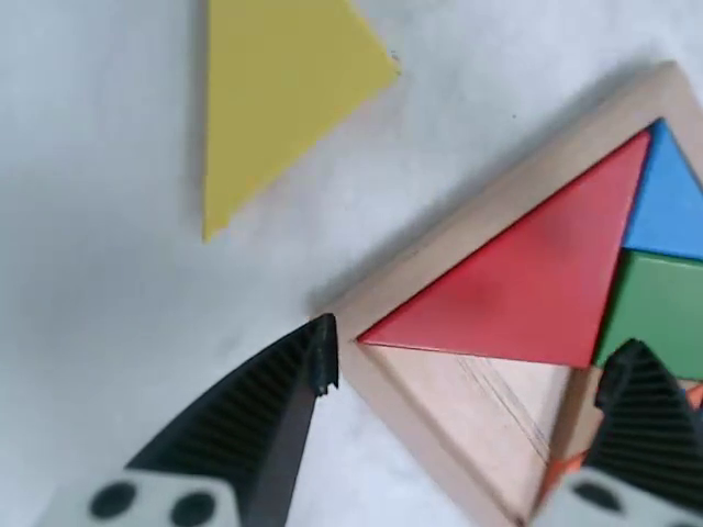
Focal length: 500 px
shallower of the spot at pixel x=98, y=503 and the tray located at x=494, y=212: The spot at pixel x=98, y=503.
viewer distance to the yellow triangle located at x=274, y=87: 13.3 cm.
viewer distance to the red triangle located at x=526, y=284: 14.1 cm.
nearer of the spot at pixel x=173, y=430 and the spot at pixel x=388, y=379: The spot at pixel x=173, y=430.
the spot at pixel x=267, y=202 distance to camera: 14.8 cm.
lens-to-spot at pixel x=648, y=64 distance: 13.9 cm.
